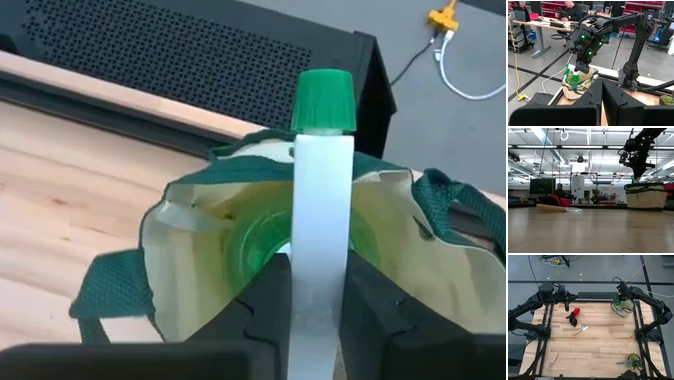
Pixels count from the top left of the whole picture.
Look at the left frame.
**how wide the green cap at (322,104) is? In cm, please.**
Approx. 1.5 cm

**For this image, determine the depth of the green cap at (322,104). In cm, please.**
Approx. 8.8 cm

